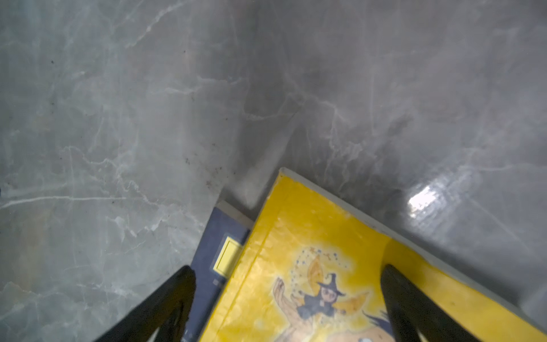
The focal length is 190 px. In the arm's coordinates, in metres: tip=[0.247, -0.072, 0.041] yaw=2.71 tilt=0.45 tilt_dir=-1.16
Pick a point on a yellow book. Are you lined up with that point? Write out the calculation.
Yellow book: at (302, 291)
Where the gripper would land: (289, 261)
Error right in the picture ~ 0.007 m
Error up in the picture ~ -0.015 m
Picture right, in the arm's axes = (cos(yaw), sin(yaw)) = (cos(2.71), sin(2.71)) = (-0.908, 0.418)
Picture up, in the arm's axes = (-sin(yaw), cos(yaw)) = (-0.418, -0.908)
Move = error right * picture right + error up * picture up = 0.007 * (-0.908, 0.418) + (-0.015) * (-0.418, -0.908) = (0.000, 0.017) m
Goal = tip + move = (0.247, -0.072) + (0.000, 0.017) = (0.247, -0.055) m
Length of the move = sqrt(0.000**2 + 0.017**2) = 0.017 m
Lined up (within 0.02 m)? 0.017 < 0.02, so yes
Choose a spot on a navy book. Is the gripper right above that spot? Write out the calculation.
Navy book: at (223, 240)
Where the gripper would land: (289, 261)
Error right in the picture ~ -0.052 m
Error up in the picture ~ -0.005 m (as if seen from straight overhead; perspective puts the point's pixel above the landing spot)
Picture right, in the arm's axes = (cos(yaw), sin(yaw)) = (cos(2.71), sin(2.71)) = (-0.908, 0.418)
Picture up, in the arm's axes = (-sin(yaw), cos(yaw)) = (-0.418, -0.908)
Move = error right * picture right + error up * picture up = -0.052 * (-0.908, 0.418) + (-0.005) * (-0.418, -0.908) = (0.049, -0.017) m
Goal = tip + move = (0.247, -0.072) + (0.049, -0.017) = (0.296, -0.089) m
Length of the move = sqrt(0.049**2 + (-0.017)**2) = 0.052 m
Lined up (within 0.02 m)? 0.052 >= 0.02, so no
